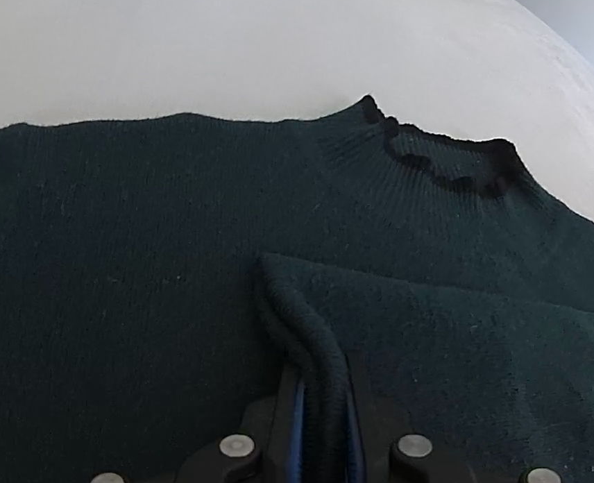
Compute the depth of the point located at x=108, y=37 in camera coordinates. Round it. Spell it out. Twenty-one centimetres.
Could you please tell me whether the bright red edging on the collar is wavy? The collar's edging is wavy, but it is black rather than bright red.
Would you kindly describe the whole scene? A dark green knit sweater with a ribbed, wavy-edged collar is spread out on a pale surface. At the bottom, a black gripper with blue inner strips has a fold of the dark knit fabric between its jaws.
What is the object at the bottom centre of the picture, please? The robot's gripper jaws
If you measured from the camera, how much farther would point x=500, y=314 be than the dark green knit sweater located at x=39, y=294? Round it. Spell it out. Five centimetres.
Estimate depth: point x=527, y=198. Round it. Spell it out. Twenty-three centimetres.
In this picture, how far from the camera is point x=234, y=340? Round it. Spell it out. Twelve centimetres.
